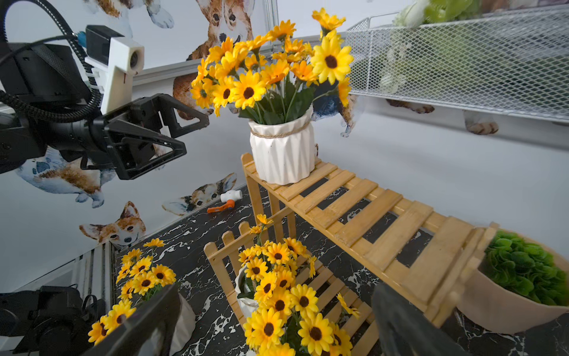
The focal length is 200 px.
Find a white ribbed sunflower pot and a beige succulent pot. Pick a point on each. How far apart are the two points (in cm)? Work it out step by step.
White ribbed sunflower pot: at (281, 144), depth: about 24.8 cm
Beige succulent pot: at (500, 310), depth: about 30.7 cm
Gap in the image plane: about 41.2 cm
Depth gap = 30.7 - 24.8 = 5.9 cm
Distance = sqrt(gap in the image plane^2 + depth gap^2) = sqrt(41.2^2 + 5.9^2) = 41.6 cm
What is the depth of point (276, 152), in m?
0.255
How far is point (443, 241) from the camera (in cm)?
17.8
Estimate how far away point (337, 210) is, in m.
0.224
